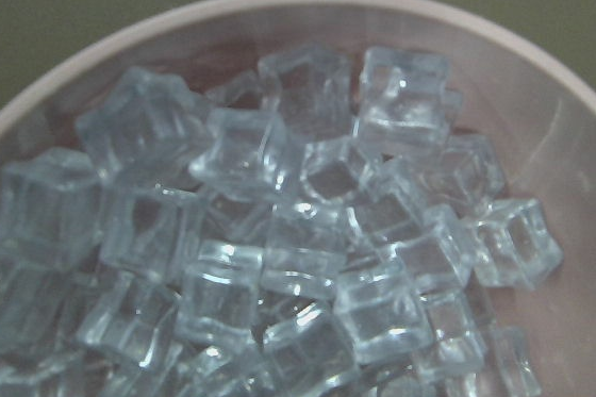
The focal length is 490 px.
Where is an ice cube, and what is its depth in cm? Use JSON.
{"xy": [307, 78], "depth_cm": 14.0}
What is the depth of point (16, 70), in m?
0.188
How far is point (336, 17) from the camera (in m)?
0.111
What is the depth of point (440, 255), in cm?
15.4
